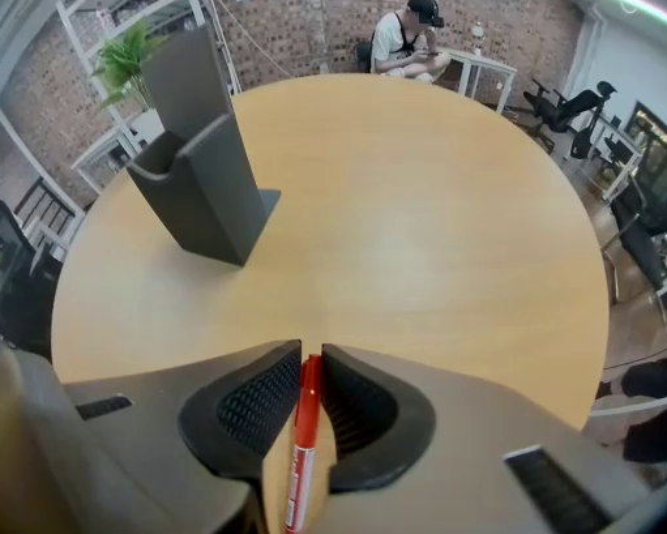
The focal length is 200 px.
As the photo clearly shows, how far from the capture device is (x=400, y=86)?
0.363m

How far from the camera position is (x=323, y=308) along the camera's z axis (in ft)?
0.440

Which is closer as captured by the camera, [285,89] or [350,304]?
[350,304]

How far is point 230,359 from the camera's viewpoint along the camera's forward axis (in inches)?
3.20

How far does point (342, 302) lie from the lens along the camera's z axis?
135 mm

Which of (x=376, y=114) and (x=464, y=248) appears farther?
(x=376, y=114)

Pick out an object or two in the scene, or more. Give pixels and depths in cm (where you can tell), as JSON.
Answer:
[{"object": "red marker", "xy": [303, 444]}, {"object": "pen holder", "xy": [196, 170], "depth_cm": 8.9}]

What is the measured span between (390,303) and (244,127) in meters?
0.391

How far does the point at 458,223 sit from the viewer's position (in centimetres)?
15.9

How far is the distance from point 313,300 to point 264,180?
0.156 metres

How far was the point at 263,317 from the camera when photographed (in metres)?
0.133

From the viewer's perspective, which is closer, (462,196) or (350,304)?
(350,304)

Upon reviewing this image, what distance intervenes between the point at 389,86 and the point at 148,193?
54.4 centimetres

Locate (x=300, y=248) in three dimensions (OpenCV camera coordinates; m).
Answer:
(-0.026, -0.015, 0.158)

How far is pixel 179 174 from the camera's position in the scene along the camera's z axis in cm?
8.8

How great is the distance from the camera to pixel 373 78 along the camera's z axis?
1.355 ft

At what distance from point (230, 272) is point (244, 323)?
47 mm

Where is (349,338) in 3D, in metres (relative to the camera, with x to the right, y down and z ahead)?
(0.010, 0.046, 0.124)
